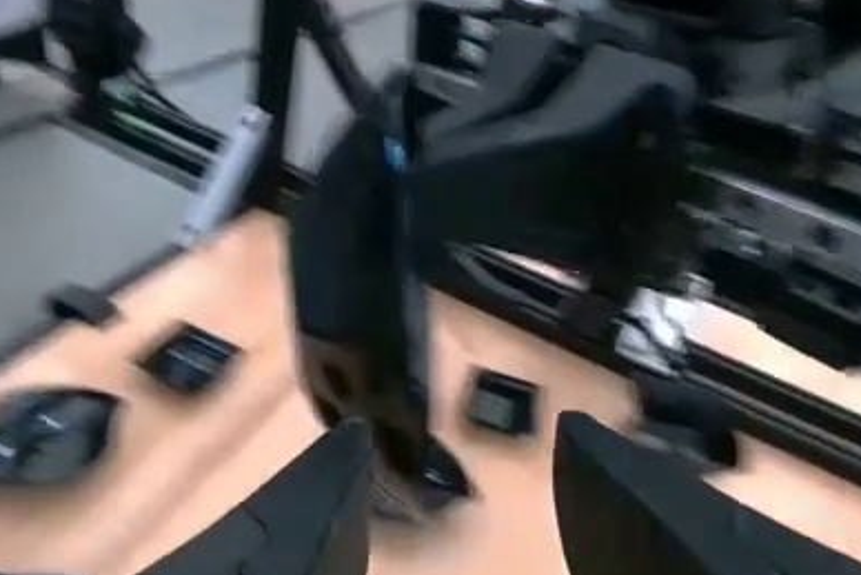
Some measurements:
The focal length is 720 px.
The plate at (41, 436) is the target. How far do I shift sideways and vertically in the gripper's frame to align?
The in-plane displacement from the gripper axis to the plate at (41, 436) amounts to 232mm to the left and 174mm down.
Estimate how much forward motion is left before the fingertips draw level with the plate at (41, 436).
The plate at (41, 436) lies ahead of the gripper tips, along the gripper axis, by 304mm.
